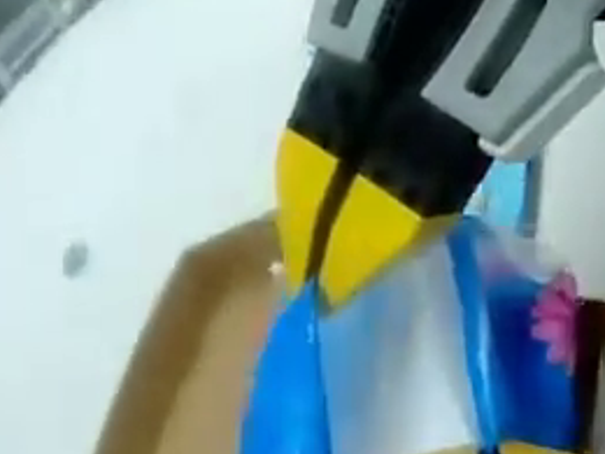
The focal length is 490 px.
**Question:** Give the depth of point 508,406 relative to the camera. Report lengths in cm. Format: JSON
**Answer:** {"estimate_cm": 11.0}

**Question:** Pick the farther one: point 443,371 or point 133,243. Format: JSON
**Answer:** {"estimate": "point 133,243"}

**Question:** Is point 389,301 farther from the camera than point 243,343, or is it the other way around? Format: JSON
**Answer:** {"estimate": "point 243,343"}

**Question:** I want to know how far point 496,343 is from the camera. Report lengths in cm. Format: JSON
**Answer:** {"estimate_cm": 11.3}

